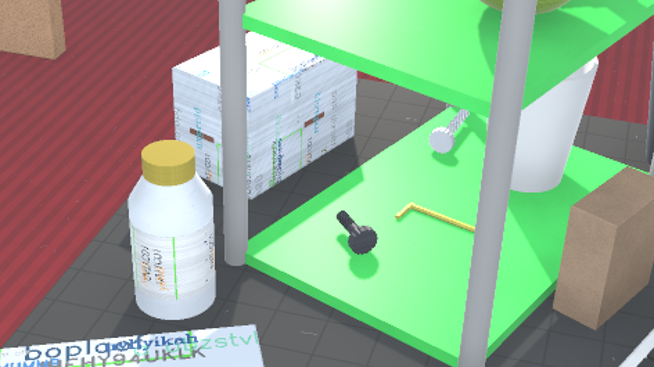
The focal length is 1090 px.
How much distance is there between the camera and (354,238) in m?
0.70

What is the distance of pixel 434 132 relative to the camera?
81.4cm

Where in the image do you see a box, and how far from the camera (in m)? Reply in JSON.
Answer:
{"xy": [279, 110], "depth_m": 0.761}

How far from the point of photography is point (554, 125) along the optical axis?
0.74m

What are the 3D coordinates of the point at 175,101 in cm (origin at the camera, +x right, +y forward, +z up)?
(-10.7, 77.8, 5.8)

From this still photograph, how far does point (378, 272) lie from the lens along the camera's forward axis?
2.264ft

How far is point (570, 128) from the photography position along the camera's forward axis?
29.52 inches

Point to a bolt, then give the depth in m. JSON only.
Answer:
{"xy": [446, 136], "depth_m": 0.811}

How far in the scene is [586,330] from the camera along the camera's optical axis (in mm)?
660

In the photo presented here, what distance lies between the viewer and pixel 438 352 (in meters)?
0.63

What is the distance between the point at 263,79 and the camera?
0.75 m
